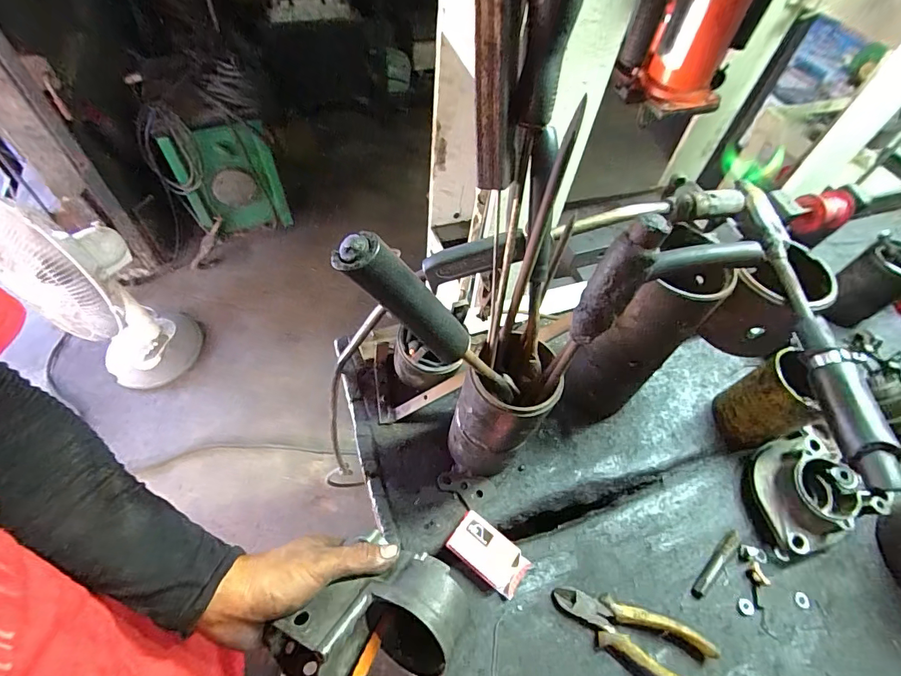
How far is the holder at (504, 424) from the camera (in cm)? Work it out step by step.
Edge pixels: (456, 402), (558, 401)
Real span ~ 10.0 cm
Apparent span = sqrt((558 - 456)**2 + (402 - 401)**2) = 102 px
Focal length ~ 440 px
Depth = focal length * real span / apparent span = 440 * 10.0 / 102 = 43.1 cm
